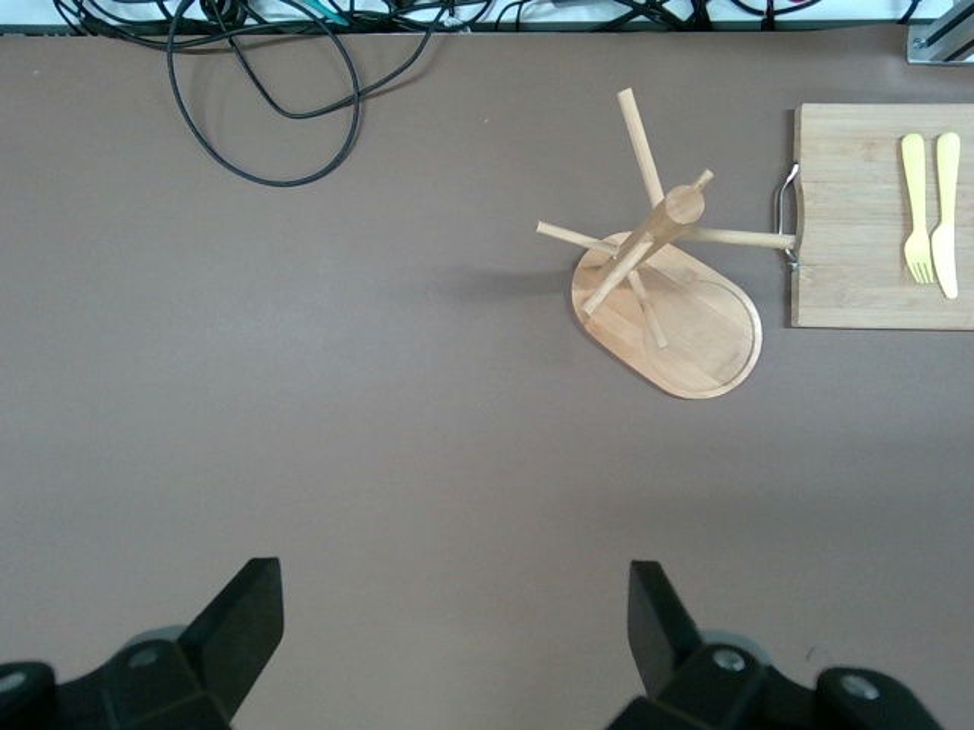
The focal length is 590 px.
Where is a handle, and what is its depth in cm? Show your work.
Location: (915, 158)
Opposite edges: (911, 134), (921, 228)
Apparent size = sqrt((921 - 911)^2 + (228 - 134)^2) = 95 px
Actual size: about 10.0 cm
Distance from the camera = focal length * actual size / apparent size = 590 * 10.0 / 95 = 62.1 cm
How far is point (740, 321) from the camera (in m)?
0.64
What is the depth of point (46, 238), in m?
0.67
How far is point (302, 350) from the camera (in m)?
0.66
